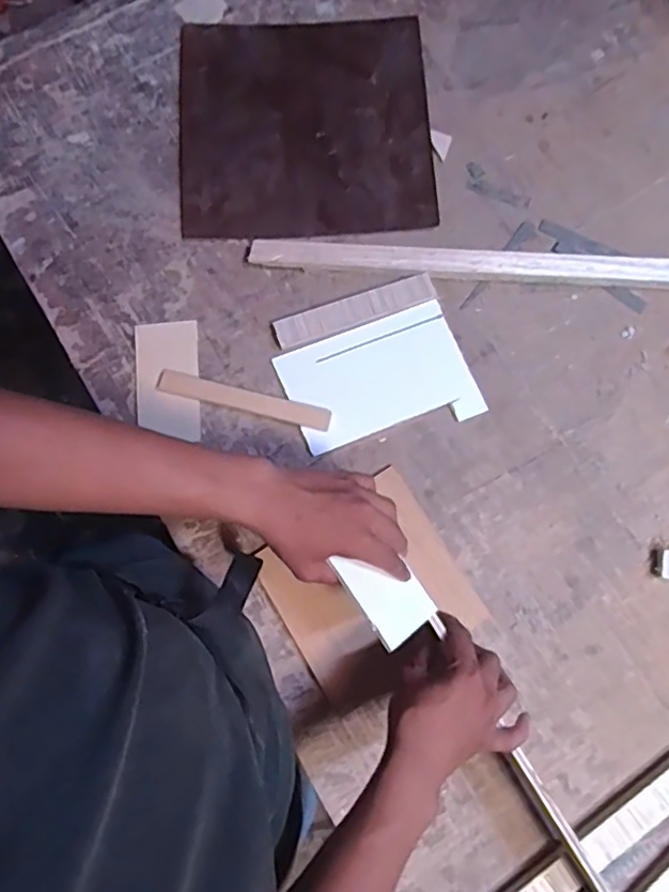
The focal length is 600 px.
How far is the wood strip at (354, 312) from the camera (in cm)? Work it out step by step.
Edge pixels: (275, 337), (433, 285)
Real span ≈ 18.8 cm
Span in the image = √((433 − 275)² + (337 − 285)²) = 166 px
Distance from the camera = focal length × real span / span in the image = 600 × 18.8 / 166 = 68.0 cm
